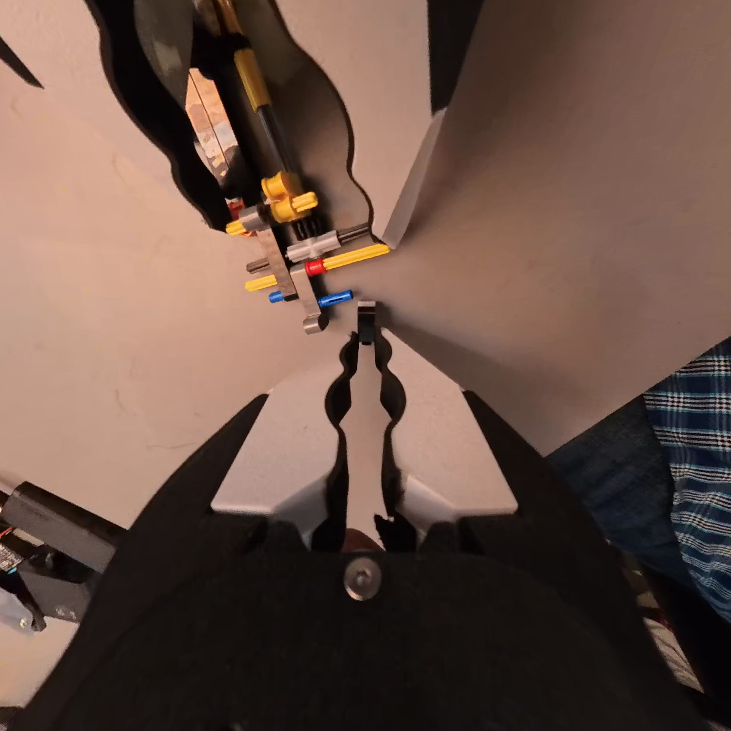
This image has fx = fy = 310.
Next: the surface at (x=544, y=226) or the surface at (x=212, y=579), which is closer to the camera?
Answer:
The surface at (x=212, y=579)
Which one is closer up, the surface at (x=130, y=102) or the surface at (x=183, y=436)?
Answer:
The surface at (x=130, y=102)
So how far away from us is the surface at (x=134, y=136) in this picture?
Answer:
3.2 in
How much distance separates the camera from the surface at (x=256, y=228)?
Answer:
4.6 in
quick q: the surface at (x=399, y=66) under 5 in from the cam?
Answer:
Yes
